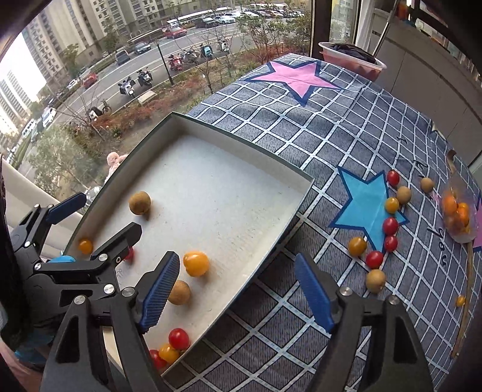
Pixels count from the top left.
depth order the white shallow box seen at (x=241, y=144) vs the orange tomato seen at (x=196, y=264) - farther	white shallow box
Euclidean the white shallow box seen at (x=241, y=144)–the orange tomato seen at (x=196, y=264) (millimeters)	129
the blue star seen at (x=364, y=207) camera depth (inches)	7.6
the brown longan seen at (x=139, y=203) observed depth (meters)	0.191
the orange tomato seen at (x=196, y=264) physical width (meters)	0.024
